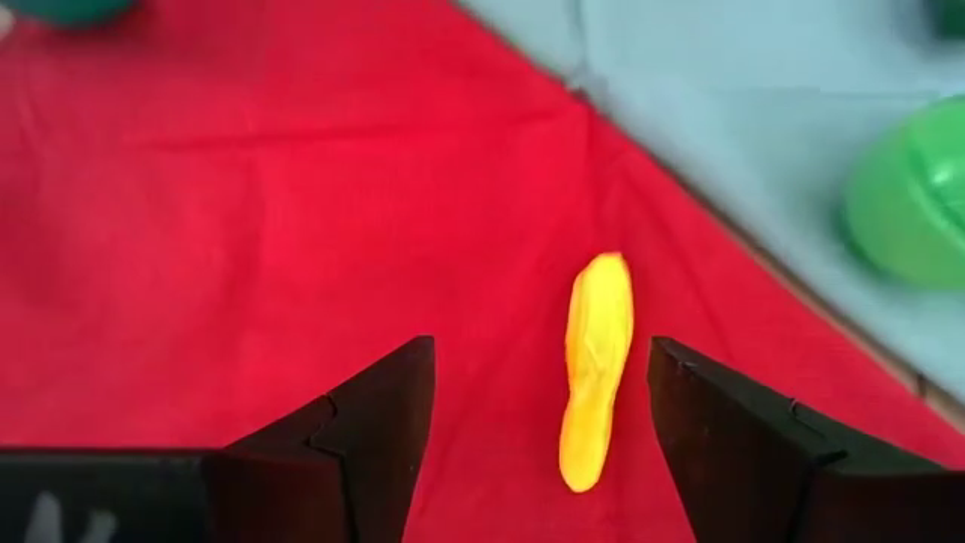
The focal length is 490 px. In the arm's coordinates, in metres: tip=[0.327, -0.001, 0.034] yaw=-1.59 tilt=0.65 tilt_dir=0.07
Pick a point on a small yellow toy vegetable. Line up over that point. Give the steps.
Small yellow toy vegetable: pixel (593, 370)
Spot straight below the gripper: (530, 375)
Error right in the picture ≈ 0.017 m
Error up in the picture ≈ 0.000 m
Picture right, in the arm's axes = (cos(yaw), sin(yaw)) = (cos(-1.59), sin(-1.59)) = (-0.019, -1.000)
Picture up, in the arm's axes = (-sin(yaw), cos(yaw)) = (1.000, -0.019)
Move = error right × picture right + error up × picture up = 0.017 × (-0.019, -1.000) + 0.000 × (1.000, -0.019) = (0.000, -0.017) m
Goal = tip + move = (0.327, -0.001) + (0.000, -0.017) = (0.327, -0.018) m
Distance to move = √(0.000² + (-0.017)²) = 0.017 m
Lined up before moving (within 0.02 m)? 0.017 < 0.02, so yes
